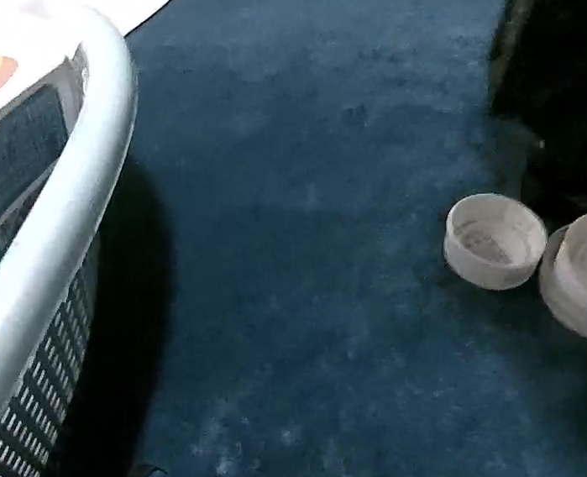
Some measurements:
Q1. how far away is the point at (63, 460) from the camera in this shot
In cm, please.
A1. About 13 cm.

Q2. Depth estimate for the point at (505, 329), please. In cm, please.
A2. I'd say 14 cm.

Q3. Say how far the blue carpet at pixel (314, 268) is from the point at (357, 306). In cm, please.
A3. It comes to 2 cm.

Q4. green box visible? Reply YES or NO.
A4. NO

